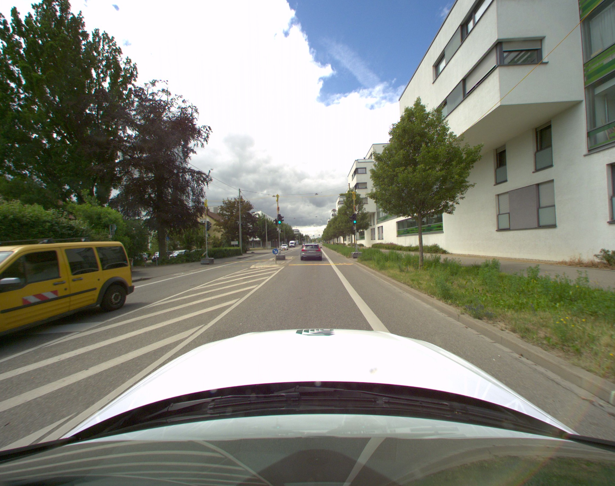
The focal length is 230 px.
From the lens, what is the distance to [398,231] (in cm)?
3267

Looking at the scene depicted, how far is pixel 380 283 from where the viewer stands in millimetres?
8305

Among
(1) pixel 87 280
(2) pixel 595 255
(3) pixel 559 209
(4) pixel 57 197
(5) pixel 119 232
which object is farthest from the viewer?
(4) pixel 57 197

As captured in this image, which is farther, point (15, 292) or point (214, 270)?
point (214, 270)

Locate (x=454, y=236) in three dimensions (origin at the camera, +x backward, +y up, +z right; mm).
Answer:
(-19220, 392, 11884)

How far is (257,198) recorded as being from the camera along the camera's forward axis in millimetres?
21252

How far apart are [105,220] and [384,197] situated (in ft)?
50.8

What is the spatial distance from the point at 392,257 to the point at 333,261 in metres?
5.19

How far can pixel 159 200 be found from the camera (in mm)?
24745

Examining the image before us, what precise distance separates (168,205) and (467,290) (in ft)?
99.4

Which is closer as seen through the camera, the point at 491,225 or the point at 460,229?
the point at 491,225

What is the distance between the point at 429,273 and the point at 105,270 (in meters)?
9.67

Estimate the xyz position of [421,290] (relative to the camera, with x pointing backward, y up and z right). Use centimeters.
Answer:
(-635, -133, 304)

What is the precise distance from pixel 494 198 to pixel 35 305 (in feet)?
66.0

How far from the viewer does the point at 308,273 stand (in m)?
11.3

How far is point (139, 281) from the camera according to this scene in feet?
22.5

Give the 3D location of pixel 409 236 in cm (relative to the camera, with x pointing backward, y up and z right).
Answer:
(-2836, 65, 1205)

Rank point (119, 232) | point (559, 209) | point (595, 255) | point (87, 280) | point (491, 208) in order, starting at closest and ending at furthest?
1. point (87, 280)
2. point (595, 255)
3. point (559, 209)
4. point (119, 232)
5. point (491, 208)

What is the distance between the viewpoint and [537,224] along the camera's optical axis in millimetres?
11952

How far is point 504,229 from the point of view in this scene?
1418 cm

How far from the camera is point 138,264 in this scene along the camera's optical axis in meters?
6.80

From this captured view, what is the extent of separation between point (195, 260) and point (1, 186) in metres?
17.4

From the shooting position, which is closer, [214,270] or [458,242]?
[214,270]
